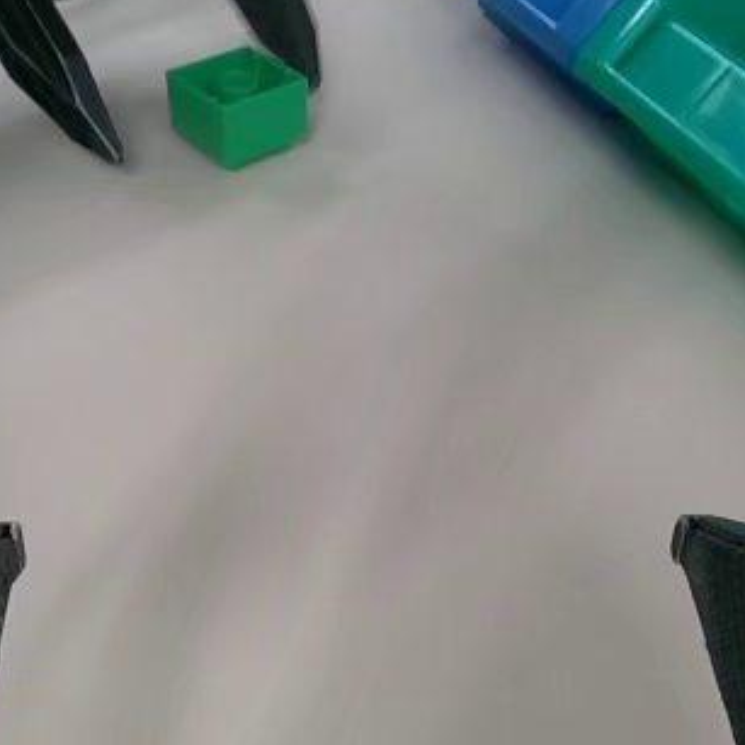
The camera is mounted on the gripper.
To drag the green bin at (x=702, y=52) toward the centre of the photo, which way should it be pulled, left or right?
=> left
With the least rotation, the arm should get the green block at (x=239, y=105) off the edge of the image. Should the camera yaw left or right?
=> right
